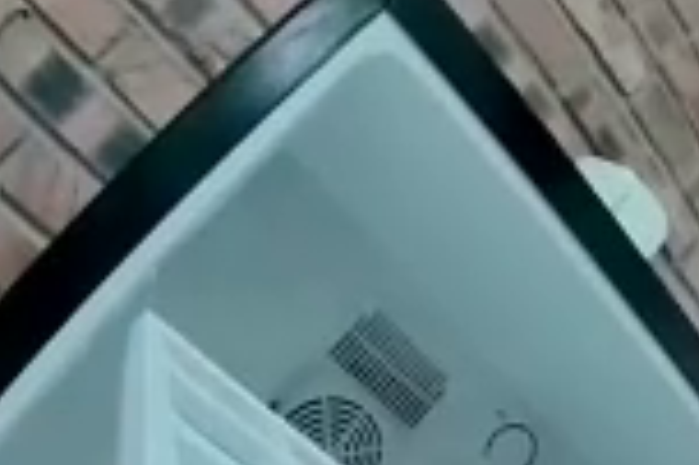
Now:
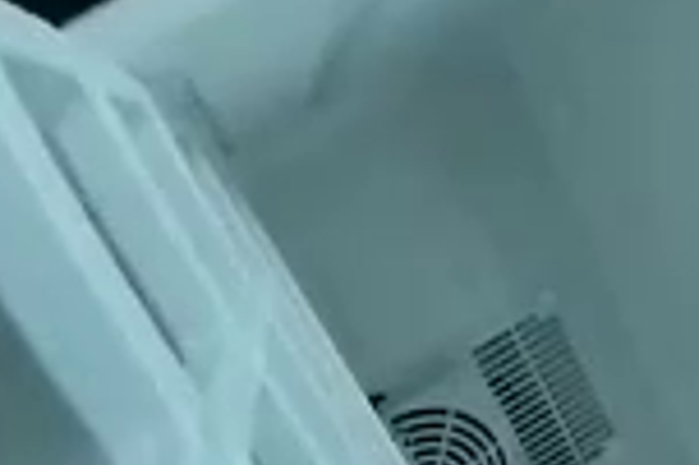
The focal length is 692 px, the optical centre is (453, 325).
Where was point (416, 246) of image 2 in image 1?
[268, 298]
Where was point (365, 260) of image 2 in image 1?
[237, 318]
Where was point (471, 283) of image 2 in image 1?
[316, 309]
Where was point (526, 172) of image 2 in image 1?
[328, 224]
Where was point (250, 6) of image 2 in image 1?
[131, 295]
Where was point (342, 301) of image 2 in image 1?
[231, 350]
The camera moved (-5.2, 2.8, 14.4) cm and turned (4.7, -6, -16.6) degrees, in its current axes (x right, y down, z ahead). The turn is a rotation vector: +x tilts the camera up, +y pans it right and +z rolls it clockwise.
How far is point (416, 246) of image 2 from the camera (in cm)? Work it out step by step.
Same point in image 1: (268, 298)
Lens distortion: small
With the camera's turn undone = (268, 298) rotated by (-4.7, 6, 16.6) degrees = (350, 314)
Shift in y = 314 - 246 = 68 px
Pixels from centre = 314 - 325 = -11 px
Depth = (focal length × move down - pixels from centre × move ahead) / shift = (692 × 2.8 - (-11) × 14.4) / 68 = (1937.6 - (-158.4)) / 68 = 2096 / 68 = 30.8 cm
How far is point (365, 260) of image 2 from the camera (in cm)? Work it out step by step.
Same point in image 1: (237, 318)
Lens distortion: small
With the camera's turn undone = (237, 318) rotated by (-4.7, 6, 16.6) degrees = (316, 324)
Shift in y = 324 - 260 = 64 px
Pixels from centre = 324 - 325 = -1 px
Depth = (focal length × move down - pixels from centre × move ahead) / shift = (692 × 2.8 - (-1) × 14.4) / 64 = (1937.6 - (-14.4)) / 64 = 1952 / 64 = 30.5 cm
